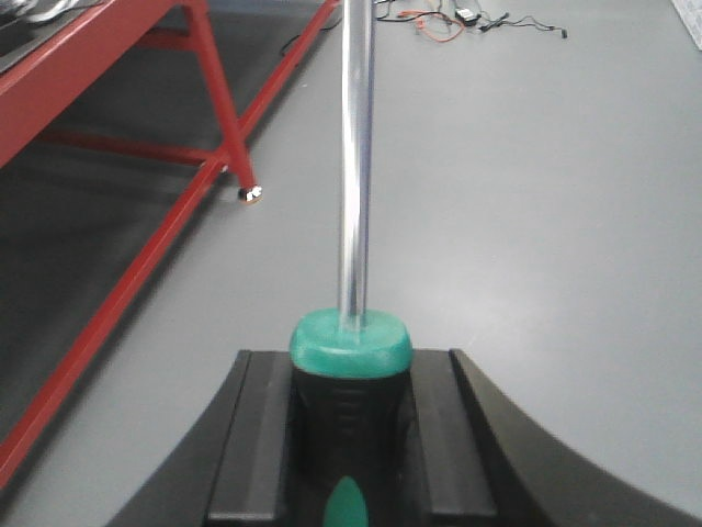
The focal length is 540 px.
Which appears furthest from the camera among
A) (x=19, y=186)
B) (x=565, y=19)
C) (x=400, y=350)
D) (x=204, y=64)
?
(x=565, y=19)

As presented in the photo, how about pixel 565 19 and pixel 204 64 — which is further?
pixel 565 19

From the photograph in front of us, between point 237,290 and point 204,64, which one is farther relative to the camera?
point 237,290

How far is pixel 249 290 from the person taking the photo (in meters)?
1.580

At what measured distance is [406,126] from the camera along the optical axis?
203.4cm

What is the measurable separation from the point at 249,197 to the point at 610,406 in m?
1.205

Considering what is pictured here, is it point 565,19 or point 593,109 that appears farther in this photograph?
point 565,19

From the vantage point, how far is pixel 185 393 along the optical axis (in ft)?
4.527

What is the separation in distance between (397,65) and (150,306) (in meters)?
1.432

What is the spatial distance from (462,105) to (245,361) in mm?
2111

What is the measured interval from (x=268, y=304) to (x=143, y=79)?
1.417 m

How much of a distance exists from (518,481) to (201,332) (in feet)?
4.940

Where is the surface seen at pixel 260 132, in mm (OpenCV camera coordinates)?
(-341, -430, 2080)

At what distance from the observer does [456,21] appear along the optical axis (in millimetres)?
2529

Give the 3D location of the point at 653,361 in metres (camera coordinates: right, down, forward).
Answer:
(0.732, 0.282, 1.324)

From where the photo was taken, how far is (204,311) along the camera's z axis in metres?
1.544

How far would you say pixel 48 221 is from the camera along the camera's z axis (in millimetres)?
1842

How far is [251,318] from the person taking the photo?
151.2cm

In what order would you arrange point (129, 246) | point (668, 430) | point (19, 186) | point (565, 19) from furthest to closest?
point (565, 19)
point (19, 186)
point (129, 246)
point (668, 430)

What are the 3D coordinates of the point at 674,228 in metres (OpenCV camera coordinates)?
(0.943, -0.046, 1.598)

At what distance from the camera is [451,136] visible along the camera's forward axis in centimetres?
197.3

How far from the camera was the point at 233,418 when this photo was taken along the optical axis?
0.301 feet

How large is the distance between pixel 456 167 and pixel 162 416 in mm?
1192
